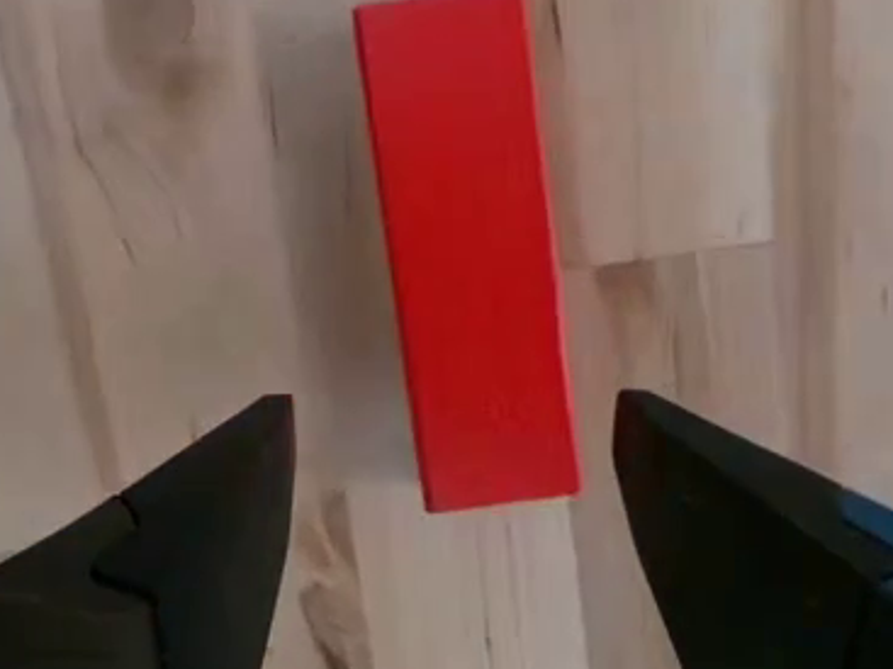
[request] My fingers vs the red block at pixel <441, 42>: how far apart, left to right in cm? Tell me briefly.
[reply] Around 0.3 cm to the left.
[request] Tell me whether the jaws would still fall short of the red block at pixel <441, 42> once pushed 2 cm along their axis. Write 1 for yes and 0 for no.
[reply] 1
[request] In the gripper's camera frame: up or down to point at the red block at pixel <441, 42>? Tell me briefly.
[reply] Looks like up.
